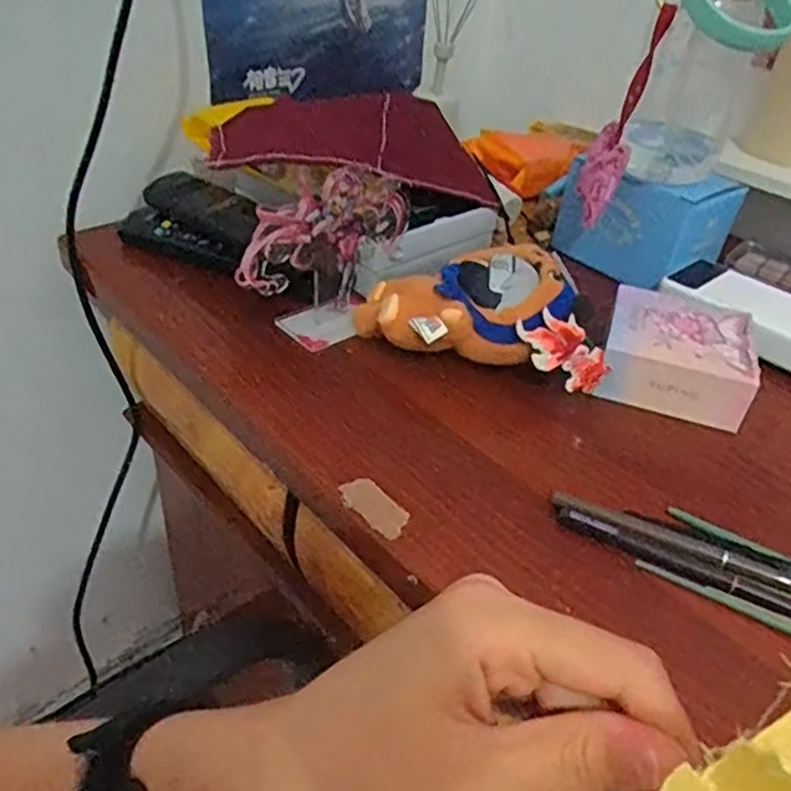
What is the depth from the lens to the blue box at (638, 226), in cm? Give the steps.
Edges: (556, 220), (729, 234)
True size across the view ~ 15.1 cm
Size in pixels = sqrt((729 - 556)**2 + (234 - 220)**2) = 174 px
Focal length ~ 710 px
Depth = focal length * true size / size in pixels = 710 * 15.1 / 174 = 61.6 cm
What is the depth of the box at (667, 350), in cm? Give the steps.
Edges: (607, 338), (760, 380)
True size across the view ~ 11.1 cm
Size in pixels = sqrt((760 - 607)**2 + (380 - 338)**2) = 159 px
Depth = focal length * true size / size in pixels = 710 * 11.1 / 159 = 49.6 cm
